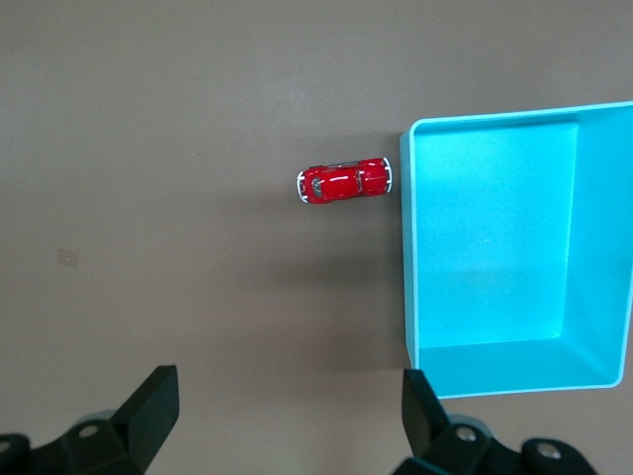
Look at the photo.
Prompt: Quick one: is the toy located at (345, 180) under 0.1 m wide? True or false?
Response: true

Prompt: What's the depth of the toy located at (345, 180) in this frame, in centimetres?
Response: It's about 45.4 cm away.

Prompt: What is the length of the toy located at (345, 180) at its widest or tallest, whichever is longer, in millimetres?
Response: That's around 116 mm.

